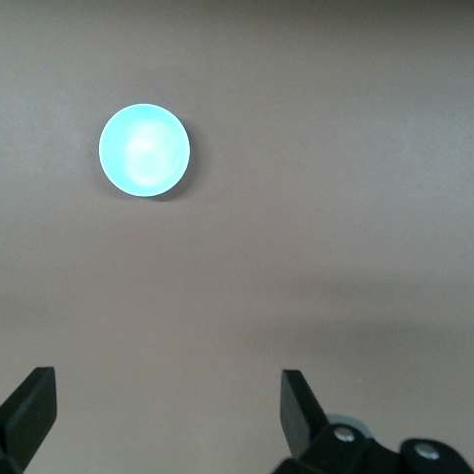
Q1. Relative to my gripper, is the sky blue bowl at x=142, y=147 on the left or the right?
A1. left

Q2. Compute the distance along the gripper's forward axis from the finger tips to the sky blue bowl. Give it in inches.
A2. 15.5

